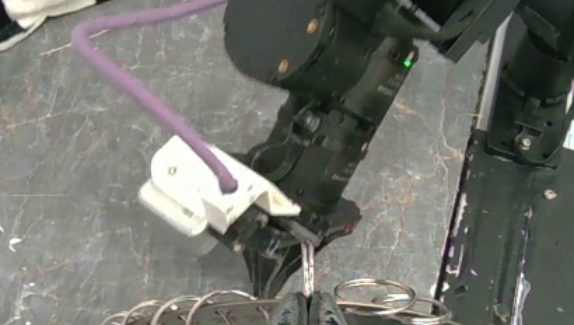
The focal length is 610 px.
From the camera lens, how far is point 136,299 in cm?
45.9

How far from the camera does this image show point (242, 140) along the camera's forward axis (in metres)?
0.552

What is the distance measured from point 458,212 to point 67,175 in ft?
1.100

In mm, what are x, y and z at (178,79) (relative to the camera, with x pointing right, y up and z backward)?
(-102, 77, -590)

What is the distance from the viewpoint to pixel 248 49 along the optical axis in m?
0.294

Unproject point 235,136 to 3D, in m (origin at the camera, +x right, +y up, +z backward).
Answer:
(-0.045, 0.022, -0.554)

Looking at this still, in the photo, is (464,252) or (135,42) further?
(135,42)

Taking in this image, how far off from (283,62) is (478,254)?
0.958 ft

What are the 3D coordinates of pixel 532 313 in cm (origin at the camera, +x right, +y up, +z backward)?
(19.7, -12.0, -46.4)

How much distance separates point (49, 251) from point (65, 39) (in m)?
0.231

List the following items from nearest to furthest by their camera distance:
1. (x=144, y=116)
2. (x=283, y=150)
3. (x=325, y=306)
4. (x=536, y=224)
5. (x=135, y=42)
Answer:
(x=325, y=306) → (x=283, y=150) → (x=536, y=224) → (x=144, y=116) → (x=135, y=42)

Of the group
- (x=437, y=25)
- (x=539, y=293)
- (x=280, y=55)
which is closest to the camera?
(x=280, y=55)

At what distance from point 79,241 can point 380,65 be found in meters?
0.289

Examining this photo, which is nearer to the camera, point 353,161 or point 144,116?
point 353,161

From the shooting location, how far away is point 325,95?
313 millimetres

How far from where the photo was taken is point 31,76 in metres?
0.581

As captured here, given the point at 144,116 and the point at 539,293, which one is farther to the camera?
the point at 144,116

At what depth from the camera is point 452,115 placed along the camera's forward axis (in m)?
0.584

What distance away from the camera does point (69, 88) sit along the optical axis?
22.62 inches

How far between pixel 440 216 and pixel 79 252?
0.299 metres

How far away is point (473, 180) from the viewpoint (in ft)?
1.772

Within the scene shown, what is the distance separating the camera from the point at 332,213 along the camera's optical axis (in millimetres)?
365

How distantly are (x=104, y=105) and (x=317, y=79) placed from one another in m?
0.322
